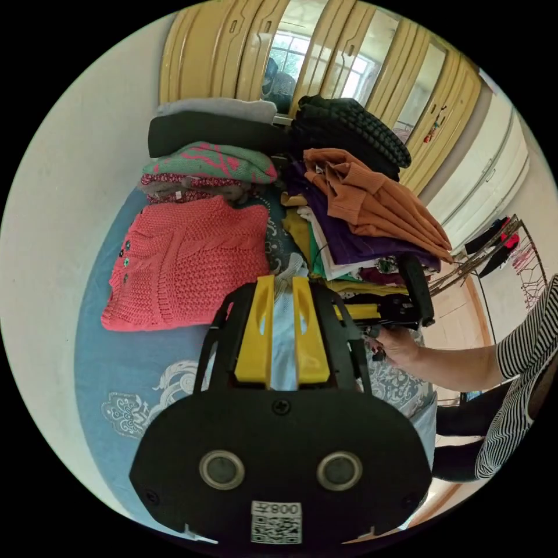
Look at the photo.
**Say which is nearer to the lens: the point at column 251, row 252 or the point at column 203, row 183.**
the point at column 251, row 252

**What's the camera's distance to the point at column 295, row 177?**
455 millimeters

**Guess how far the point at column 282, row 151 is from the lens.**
426 millimeters

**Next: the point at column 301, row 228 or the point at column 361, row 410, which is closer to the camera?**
the point at column 361, row 410

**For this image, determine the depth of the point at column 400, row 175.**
540 millimeters

